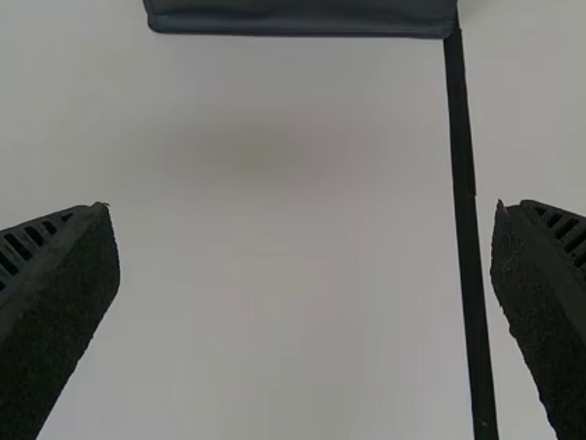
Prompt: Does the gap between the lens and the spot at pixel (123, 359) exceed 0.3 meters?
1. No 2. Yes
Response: 2. Yes

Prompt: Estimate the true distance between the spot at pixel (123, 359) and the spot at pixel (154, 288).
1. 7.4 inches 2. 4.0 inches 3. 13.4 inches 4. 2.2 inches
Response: 4. 2.2 inches

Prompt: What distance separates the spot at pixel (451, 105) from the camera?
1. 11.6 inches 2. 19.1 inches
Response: 2. 19.1 inches

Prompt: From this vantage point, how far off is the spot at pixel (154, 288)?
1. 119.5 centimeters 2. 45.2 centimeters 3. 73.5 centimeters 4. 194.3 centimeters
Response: 2. 45.2 centimeters

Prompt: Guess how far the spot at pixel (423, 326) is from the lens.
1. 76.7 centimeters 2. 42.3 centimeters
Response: 2. 42.3 centimeters

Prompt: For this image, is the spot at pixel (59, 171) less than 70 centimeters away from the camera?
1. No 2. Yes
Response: 2. Yes

